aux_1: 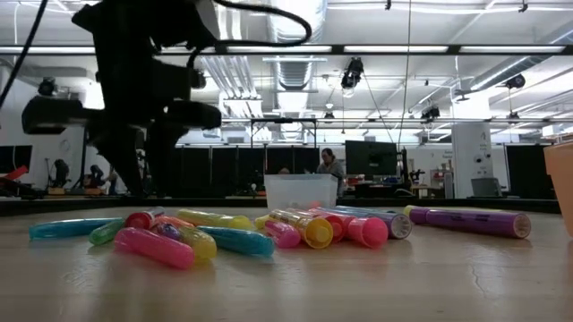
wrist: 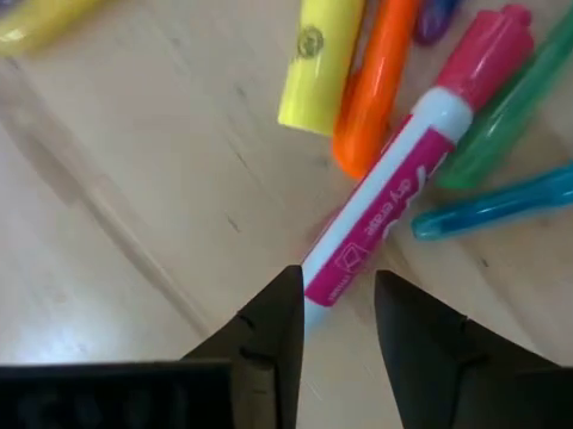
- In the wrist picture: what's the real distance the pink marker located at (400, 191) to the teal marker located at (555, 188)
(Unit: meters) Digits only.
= 0.048
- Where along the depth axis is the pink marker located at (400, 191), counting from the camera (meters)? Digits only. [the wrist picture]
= 0.114
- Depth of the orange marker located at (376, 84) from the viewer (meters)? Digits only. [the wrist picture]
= 0.117
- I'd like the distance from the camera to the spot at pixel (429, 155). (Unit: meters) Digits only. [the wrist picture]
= 0.111
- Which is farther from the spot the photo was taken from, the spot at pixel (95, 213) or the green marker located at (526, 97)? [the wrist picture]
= spot at pixel (95, 213)
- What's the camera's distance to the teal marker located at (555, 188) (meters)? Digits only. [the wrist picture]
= 0.113
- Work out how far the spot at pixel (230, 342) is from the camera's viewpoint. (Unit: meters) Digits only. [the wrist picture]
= 0.065
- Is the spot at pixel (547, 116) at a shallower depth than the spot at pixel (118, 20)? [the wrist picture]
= Yes
